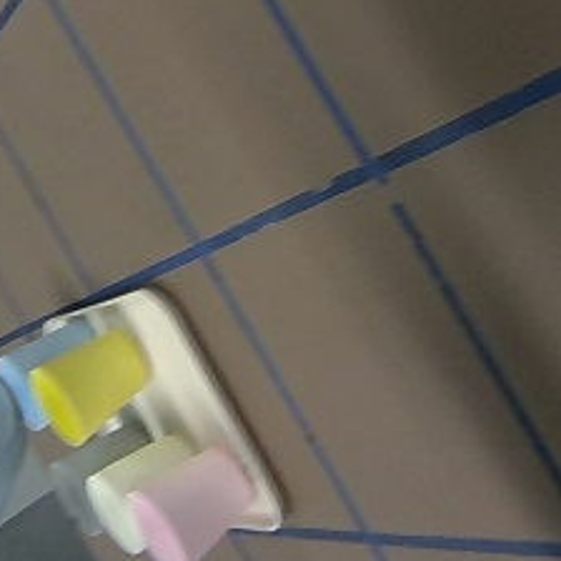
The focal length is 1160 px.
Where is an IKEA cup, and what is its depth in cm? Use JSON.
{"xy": [181, 512], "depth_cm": 92.7}
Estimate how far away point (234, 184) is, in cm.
76.5
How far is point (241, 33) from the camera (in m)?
0.678
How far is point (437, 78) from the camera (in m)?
0.561
